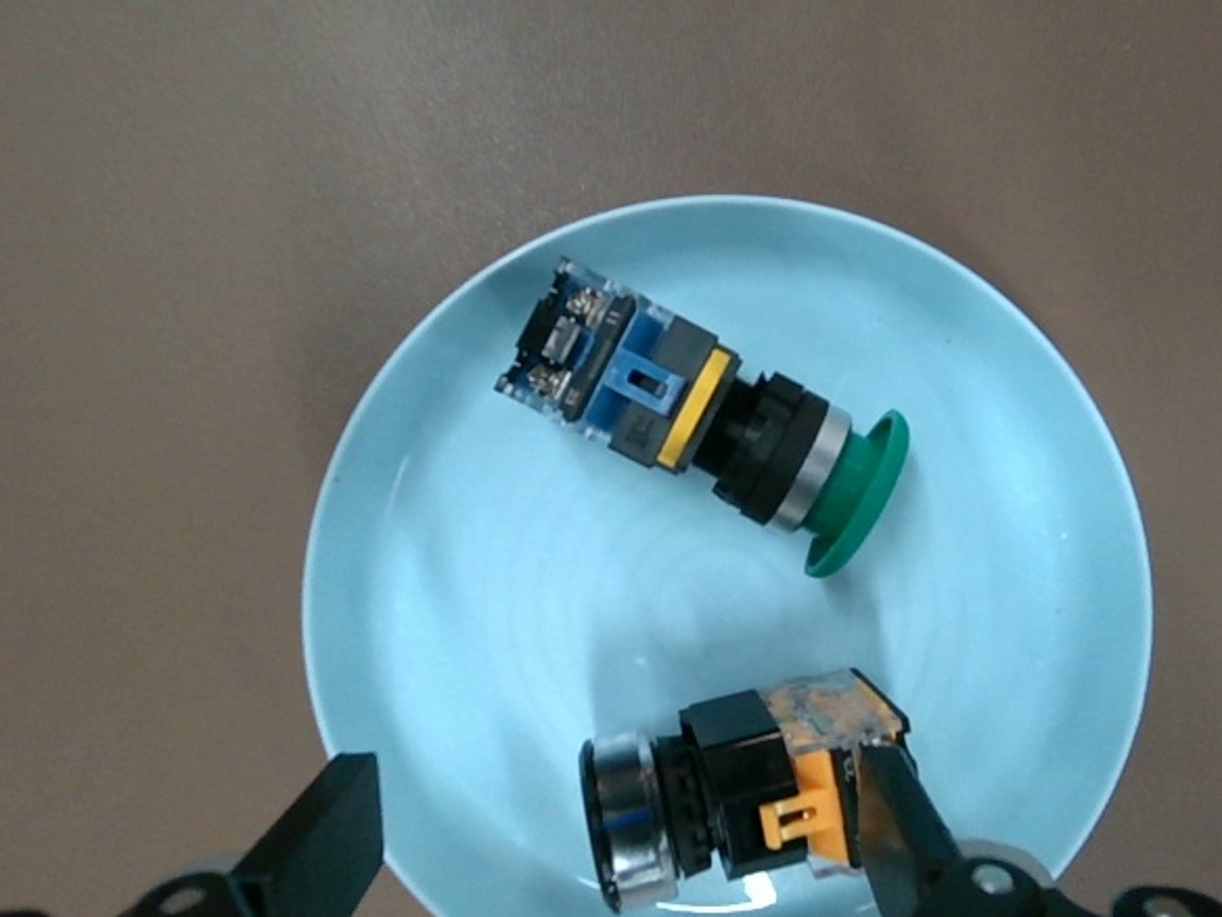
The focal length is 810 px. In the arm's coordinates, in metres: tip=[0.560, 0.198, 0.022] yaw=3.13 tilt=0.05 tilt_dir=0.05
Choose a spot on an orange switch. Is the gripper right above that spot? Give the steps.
Orange switch: at (733, 792)
Spot straight below the gripper: (625, 765)
Gap right in the image: about 0.021 m
Gap up in the image: about -0.003 m
Image right, in the arm's axes = (cos(yaw), sin(yaw)) = (cos(3.13), sin(3.13)) = (-1.000, 0.012)
Image up, in the arm's axes = (-sin(yaw), cos(yaw)) = (-0.012, -1.000)
Move = gap right * image right + gap up * image up = 0.021 * (-1.000, 0.012) + (-0.003) * (-0.012, -1.000) = (-0.021, 0.003) m
New position = tip + move = (0.560, 0.198) + (-0.021, 0.003) = (0.539, 0.201) m
Distance to move = sqrt((-0.021)^2 + 0.003^2) = 0.021 m
Lined up (within 0.02 m)? 0.021 >= 0.02, so no
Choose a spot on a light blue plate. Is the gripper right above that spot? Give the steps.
Light blue plate: at (463, 578)
Spot straight below the gripper: (625, 765)
Gap right in the image: about -0.041 m
Gap up in the image: about 0.032 m
Image right, in the arm's axes = (cos(yaw), sin(yaw)) = (cos(3.13), sin(3.13)) = (-1.000, 0.012)
Image up, in the arm's axes = (-sin(yaw), cos(yaw)) = (-0.012, -1.000)
Move = gap right * image right + gap up * image up = -0.041 * (-1.000, 0.012) + 0.032 * (-0.012, -1.000) = (0.041, -0.032) m
New position = tip + move = (0.560, 0.198) + (0.041, -0.032) = (0.601, 0.166) m
Distance to move = sqrt(0.041^2 + (-0.032)^2) = 0.052 m
Lined up (within 0.02 m)? 0.052 >= 0.02, so no
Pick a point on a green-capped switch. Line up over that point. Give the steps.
Green-capped switch: at (702, 419)
Spot straight below the gripper: (625, 765)
Gap right in the image: about 0.016 m
Gap up in the image: about 0.070 m
Image right, in the arm's axes = (cos(yaw), sin(yaw)) = (cos(3.13), sin(3.13)) = (-1.000, 0.012)
Image up, in the arm's axes = (-sin(yaw), cos(yaw)) = (-0.012, -1.000)
Move = gap right * image right + gap up * image up = 0.016 * (-1.000, 0.012) + 0.070 * (-0.012, -1.000) = (-0.017, -0.070) m
New position = tip + move = (0.560, 0.198) + (-0.017, -0.070) = (0.543, 0.128) m
Distance to move = sqrt((-0.017)^2 + (-0.070)^2) = 0.072 m
Lined up before moving (within 0.02 m)? 0.072 >= 0.02, so no
